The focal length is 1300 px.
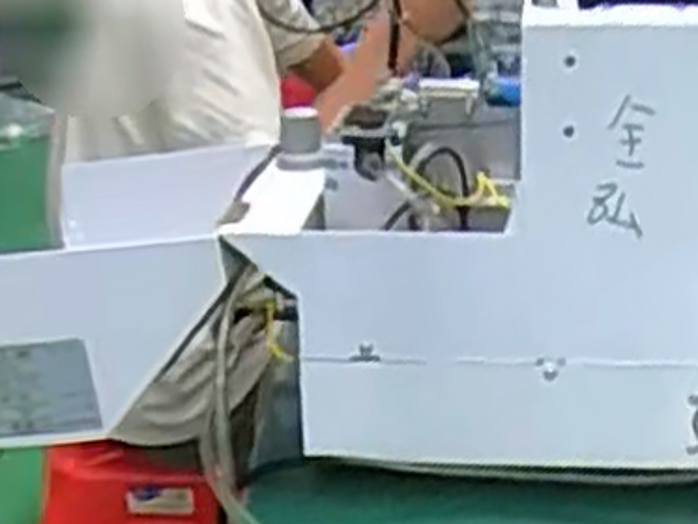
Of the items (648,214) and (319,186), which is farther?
(319,186)

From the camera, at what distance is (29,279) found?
80.8cm

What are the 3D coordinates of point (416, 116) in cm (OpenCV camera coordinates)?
(4.4, -9.4, 84.2)

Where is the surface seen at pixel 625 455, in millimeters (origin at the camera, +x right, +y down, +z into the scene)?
(166, 117, 777)

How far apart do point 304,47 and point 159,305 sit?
98.6 cm

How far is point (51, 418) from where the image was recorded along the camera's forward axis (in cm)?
83.3

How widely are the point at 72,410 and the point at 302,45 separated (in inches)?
38.46

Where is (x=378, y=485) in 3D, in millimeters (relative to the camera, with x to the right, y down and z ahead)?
(19, 136, 808)

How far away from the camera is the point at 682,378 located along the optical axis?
760 millimetres

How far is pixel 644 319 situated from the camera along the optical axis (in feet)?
2.47

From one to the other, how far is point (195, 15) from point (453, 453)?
0.77 meters

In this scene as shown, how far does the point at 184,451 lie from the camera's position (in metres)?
1.50

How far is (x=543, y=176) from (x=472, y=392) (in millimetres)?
140

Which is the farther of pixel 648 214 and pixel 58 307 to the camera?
pixel 58 307

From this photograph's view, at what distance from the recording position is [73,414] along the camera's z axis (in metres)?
0.82

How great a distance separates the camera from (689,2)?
831 millimetres

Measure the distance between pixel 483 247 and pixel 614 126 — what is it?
4.24 inches

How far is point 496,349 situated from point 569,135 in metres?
0.14

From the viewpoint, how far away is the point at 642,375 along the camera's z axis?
0.76m

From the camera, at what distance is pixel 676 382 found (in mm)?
760
